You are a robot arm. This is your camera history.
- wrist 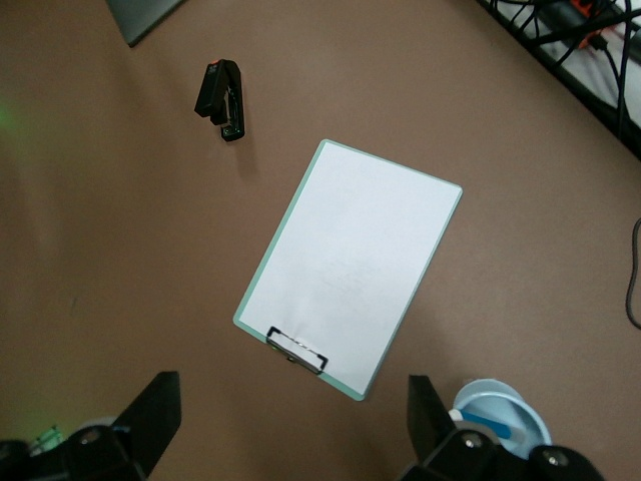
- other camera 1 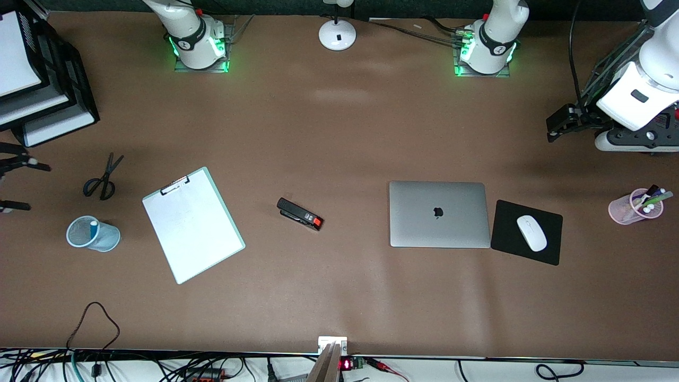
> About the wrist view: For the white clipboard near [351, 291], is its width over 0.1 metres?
yes
